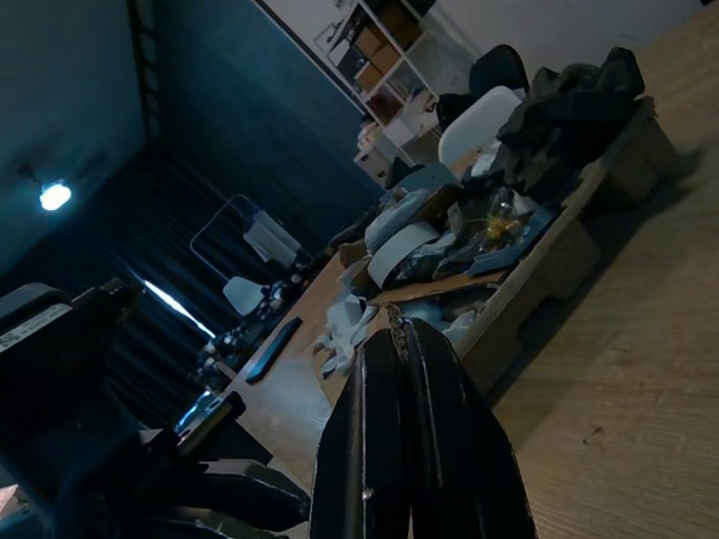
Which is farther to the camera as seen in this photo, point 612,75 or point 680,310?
point 612,75

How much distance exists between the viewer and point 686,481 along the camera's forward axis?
19.4 cm

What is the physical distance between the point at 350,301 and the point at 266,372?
48.6 centimetres

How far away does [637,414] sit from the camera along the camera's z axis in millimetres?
236

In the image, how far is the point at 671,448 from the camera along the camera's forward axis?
20.9 centimetres

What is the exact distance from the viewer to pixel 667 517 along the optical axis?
18.9cm

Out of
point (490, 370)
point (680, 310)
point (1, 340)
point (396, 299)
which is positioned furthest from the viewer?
point (396, 299)

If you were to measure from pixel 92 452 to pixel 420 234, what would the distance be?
32.9cm

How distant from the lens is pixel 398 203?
469 mm

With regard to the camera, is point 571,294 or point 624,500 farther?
point 571,294

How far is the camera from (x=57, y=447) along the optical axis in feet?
0.627

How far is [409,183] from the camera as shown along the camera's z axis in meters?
0.494

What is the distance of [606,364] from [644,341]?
2.3 cm

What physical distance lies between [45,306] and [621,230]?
0.366 meters

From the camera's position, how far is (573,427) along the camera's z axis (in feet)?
0.854

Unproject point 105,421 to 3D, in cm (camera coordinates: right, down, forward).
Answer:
(-10.6, 6.3, 20.4)

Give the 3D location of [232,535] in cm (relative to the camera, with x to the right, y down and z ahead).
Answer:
(-4.6, 9.6, 17.6)

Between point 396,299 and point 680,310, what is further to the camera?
point 396,299

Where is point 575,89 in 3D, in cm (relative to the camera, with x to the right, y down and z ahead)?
(15.9, -13.3, 35.9)

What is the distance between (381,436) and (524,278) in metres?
0.284

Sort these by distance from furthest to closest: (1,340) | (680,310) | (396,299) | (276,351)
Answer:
(276,351)
(396,299)
(680,310)
(1,340)

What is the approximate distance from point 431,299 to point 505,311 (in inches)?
3.72

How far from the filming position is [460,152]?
3.333 ft
